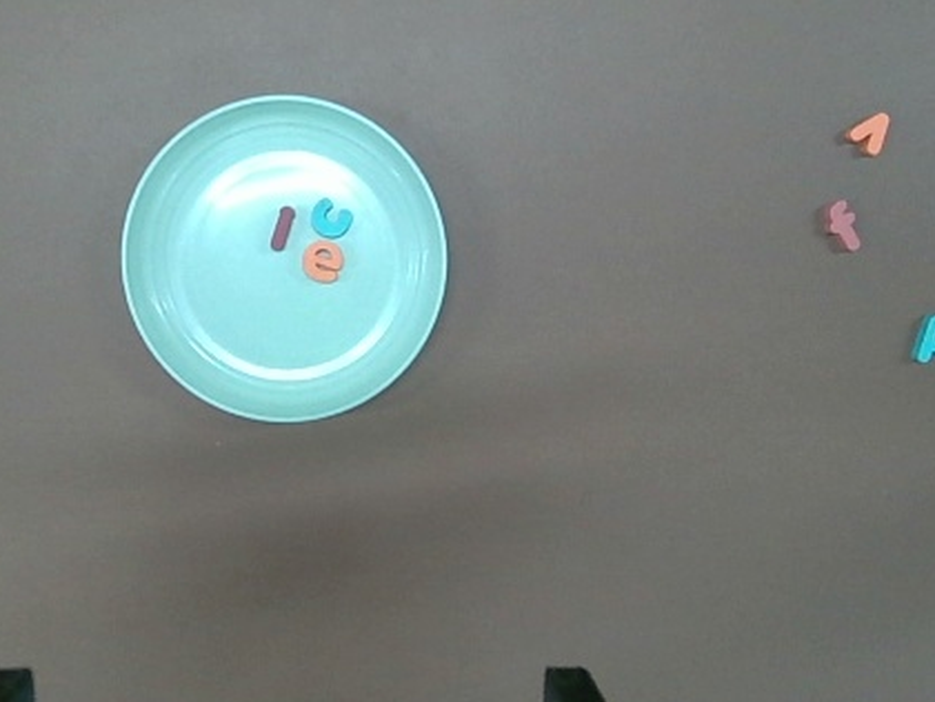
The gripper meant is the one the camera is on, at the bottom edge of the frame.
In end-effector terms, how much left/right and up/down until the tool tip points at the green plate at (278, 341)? Left by 3.3cm, up by 4.1cm.
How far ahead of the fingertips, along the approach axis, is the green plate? 38.7cm.
